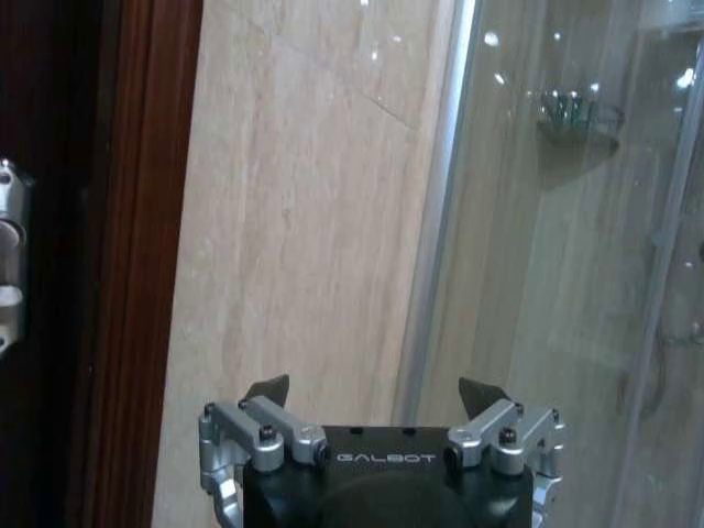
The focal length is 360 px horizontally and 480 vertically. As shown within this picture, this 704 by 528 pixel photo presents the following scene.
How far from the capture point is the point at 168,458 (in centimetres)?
41.3

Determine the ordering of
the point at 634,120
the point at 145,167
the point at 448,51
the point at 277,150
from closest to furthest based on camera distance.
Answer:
the point at 145,167 → the point at 277,150 → the point at 634,120 → the point at 448,51

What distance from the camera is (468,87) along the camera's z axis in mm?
747

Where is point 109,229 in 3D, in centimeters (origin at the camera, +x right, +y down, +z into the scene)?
(-23.5, -2.5, 33.2)

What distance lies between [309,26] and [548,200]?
0.463m

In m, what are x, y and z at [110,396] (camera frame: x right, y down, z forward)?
(-0.246, 0.097, 0.348)

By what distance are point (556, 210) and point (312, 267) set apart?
0.434m

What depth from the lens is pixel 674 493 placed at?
20.92 inches

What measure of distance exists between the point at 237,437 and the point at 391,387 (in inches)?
26.09

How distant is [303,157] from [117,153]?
0.743ft

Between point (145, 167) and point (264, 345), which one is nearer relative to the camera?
point (145, 167)

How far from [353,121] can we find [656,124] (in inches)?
18.50

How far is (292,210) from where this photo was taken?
496 mm

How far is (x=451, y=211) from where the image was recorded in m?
0.750

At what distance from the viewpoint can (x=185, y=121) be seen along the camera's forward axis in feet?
1.165

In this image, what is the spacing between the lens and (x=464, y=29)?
73.7 centimetres

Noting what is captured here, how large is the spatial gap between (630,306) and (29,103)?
79.7cm

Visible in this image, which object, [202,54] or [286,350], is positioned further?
[286,350]

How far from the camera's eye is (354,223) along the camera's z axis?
59.7 cm

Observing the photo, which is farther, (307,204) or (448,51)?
(448,51)

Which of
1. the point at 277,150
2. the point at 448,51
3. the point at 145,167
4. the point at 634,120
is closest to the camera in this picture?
the point at 145,167

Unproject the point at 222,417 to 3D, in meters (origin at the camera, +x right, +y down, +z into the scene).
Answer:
(-0.055, 0.046, 0.143)

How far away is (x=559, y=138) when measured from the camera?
0.638 m
